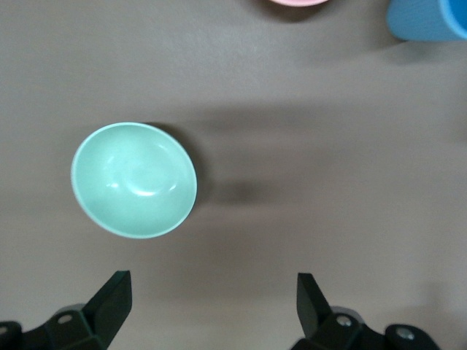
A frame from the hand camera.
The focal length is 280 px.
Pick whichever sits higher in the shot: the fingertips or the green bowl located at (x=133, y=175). the green bowl located at (x=133, y=175)
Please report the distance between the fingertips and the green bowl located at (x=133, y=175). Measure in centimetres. about 22.9 cm
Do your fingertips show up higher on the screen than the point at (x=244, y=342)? yes
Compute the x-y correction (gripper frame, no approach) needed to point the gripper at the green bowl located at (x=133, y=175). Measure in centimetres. 11.4 cm to the left, 3.9 cm up
